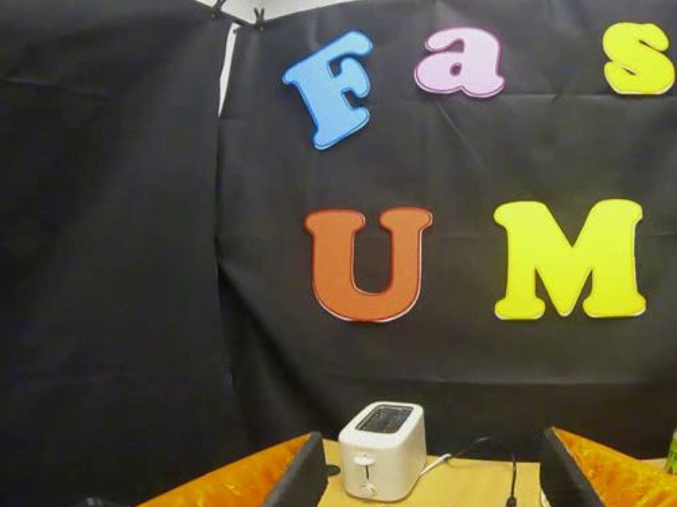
> In this picture, how far from the camera is the spot at <345, 362> (mm)?
981 mm from the camera.
> Report the point-to-point distance between the spot at <345, 362> and the spot at <307, 217>. (in mm)
Roughly 405 mm.
> Give me the range from the camera to the spot at <307, 217>. (in mm)
It's 1058 mm away.
